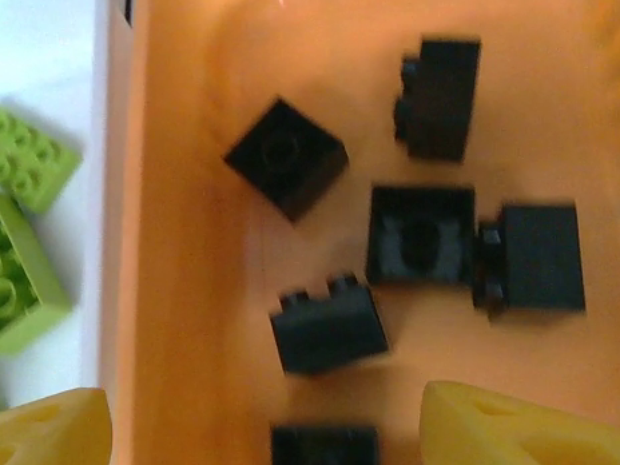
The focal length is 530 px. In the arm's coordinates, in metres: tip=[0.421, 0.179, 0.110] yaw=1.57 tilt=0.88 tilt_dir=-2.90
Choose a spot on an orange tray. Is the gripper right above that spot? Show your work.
Orange tray: pixel (185, 94)
Spot straight below the gripper: (330, 419)
Gap right in the image ≈ -0.041 m
Gap up in the image ≈ 0.110 m
Image right, in the arm's axes = (cos(yaw), sin(yaw)) = (cos(1.57), sin(1.57)) = (0.001, 1.000)
Image up, in the arm's axes = (-sin(yaw), cos(yaw)) = (-1.000, 0.001)
Move = gap right × image right + gap up × image up = -0.041 × (0.001, 1.000) + 0.110 × (-1.000, 0.001) = (-0.110, -0.041) m
Target = tip + move = (0.421, 0.179) + (-0.110, -0.041) = (0.311, 0.138) m
Length of the move = √((-0.110)² + (-0.041)²) = 0.117 m
Lined up (within 0.02 m)? 0.117 ≥ 0.02, so no
